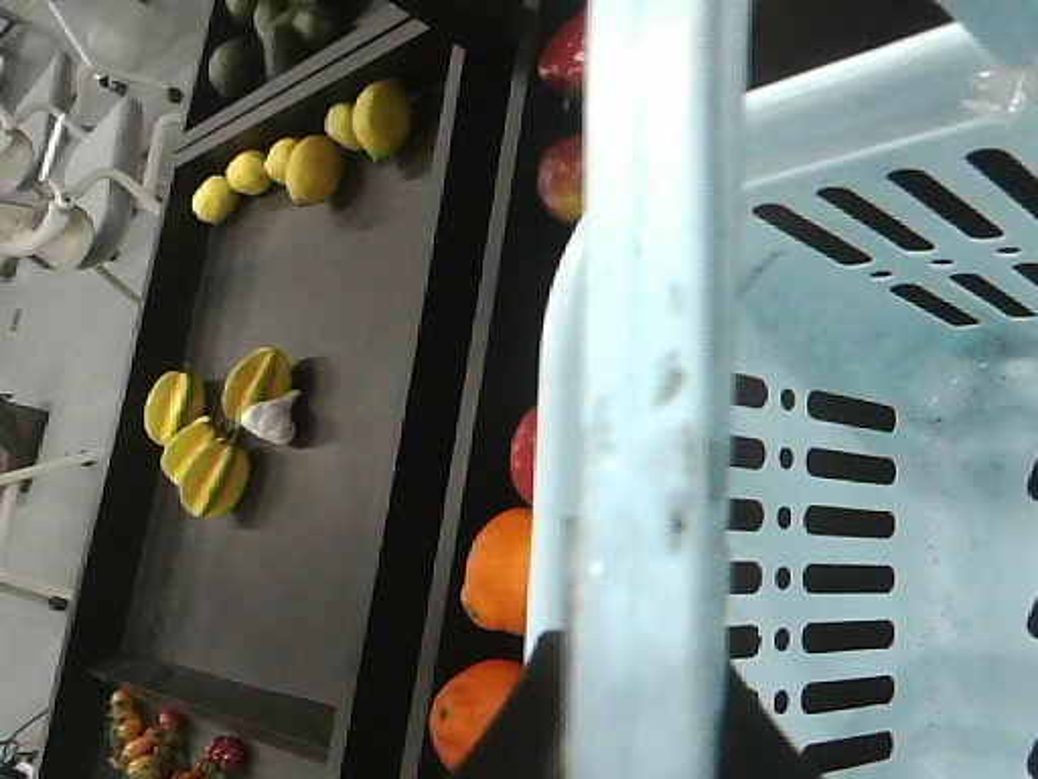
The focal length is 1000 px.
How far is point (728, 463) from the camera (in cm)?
8.3
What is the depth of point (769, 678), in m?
0.286
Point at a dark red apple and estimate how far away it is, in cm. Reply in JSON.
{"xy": [560, 173], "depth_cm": 80.4}
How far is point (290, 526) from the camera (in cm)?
111.8
